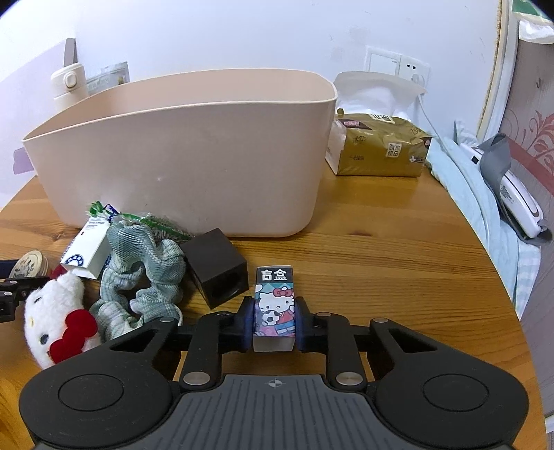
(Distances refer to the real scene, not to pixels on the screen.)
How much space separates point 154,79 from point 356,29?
0.457 m

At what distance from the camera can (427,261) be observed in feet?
0.669

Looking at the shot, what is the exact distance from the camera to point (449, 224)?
244 mm

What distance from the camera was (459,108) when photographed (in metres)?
0.498

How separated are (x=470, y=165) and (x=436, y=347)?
422mm

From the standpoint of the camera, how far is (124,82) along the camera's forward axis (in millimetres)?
379

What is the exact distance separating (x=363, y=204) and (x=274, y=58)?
447mm

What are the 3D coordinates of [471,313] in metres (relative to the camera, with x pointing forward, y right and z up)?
(0.162, 0.163, -0.057)

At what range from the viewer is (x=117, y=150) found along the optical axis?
0.140 m

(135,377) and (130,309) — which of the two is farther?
(130,309)

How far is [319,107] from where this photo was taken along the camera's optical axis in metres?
0.131

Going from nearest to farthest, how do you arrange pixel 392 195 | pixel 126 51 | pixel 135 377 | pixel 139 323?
pixel 135 377
pixel 139 323
pixel 392 195
pixel 126 51

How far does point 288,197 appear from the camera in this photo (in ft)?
0.580

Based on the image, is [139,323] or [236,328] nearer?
[236,328]

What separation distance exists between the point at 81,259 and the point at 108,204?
0.046 m

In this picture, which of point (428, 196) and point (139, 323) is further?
point (428, 196)

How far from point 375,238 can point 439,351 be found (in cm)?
17.1

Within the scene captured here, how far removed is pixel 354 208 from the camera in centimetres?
25.5

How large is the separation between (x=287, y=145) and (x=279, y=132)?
1.0cm

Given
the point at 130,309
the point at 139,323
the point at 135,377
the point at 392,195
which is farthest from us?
the point at 392,195

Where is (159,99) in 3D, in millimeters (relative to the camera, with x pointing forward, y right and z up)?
(286, -154, 195)

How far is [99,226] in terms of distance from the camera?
16.9 centimetres

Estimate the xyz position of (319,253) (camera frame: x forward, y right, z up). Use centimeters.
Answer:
(20.8, 3.6, -0.8)
